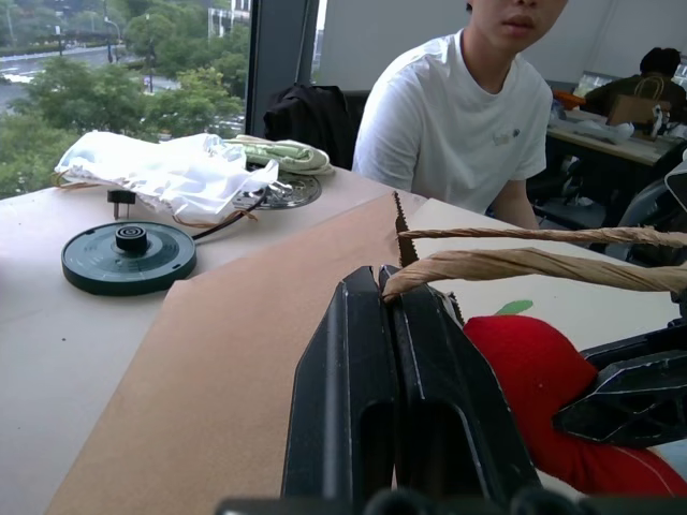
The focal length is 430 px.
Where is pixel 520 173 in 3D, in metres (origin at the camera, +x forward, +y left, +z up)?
(0.924, -0.392, 0.194)

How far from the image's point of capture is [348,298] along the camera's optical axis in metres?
0.073

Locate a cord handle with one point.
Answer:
(514, 263)

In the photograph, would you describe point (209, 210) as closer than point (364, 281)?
No

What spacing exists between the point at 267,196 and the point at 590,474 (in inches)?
21.08

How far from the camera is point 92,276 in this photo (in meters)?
0.382

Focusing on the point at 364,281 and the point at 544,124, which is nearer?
the point at 364,281

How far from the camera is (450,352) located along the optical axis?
0.212 ft

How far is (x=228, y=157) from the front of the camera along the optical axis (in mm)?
608

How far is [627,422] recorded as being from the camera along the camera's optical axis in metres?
0.138

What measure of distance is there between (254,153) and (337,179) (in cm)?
16.1

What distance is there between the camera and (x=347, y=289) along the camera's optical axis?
0.075 meters

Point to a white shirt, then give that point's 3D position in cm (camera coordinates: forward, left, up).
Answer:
(473, 106), at (83.7, -26.3, 30.8)

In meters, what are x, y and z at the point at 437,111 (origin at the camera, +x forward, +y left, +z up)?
(0.832, -0.189, 0.297)

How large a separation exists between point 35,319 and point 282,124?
71.4 centimetres

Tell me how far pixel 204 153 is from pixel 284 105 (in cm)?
40.4

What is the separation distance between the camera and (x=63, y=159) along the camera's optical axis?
572mm

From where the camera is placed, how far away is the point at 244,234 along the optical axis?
1.679 feet

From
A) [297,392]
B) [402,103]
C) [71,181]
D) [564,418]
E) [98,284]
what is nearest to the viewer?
[297,392]
